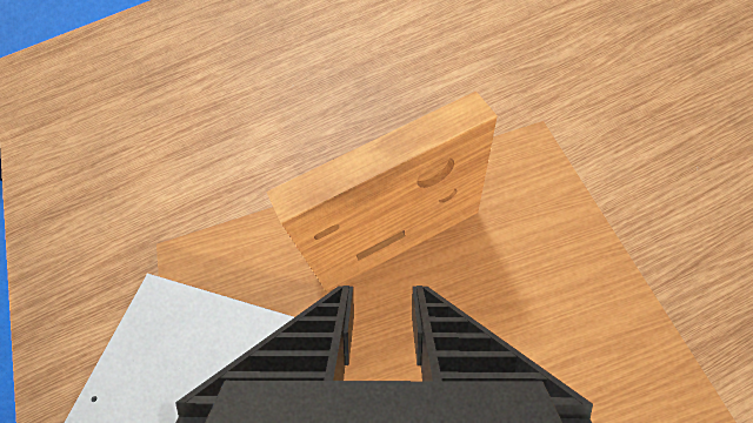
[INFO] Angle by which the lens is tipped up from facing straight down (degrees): 29
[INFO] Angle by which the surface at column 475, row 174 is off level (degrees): 90
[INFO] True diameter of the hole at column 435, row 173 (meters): 0.03
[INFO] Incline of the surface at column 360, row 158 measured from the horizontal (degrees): 0
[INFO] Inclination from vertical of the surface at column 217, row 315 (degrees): 90
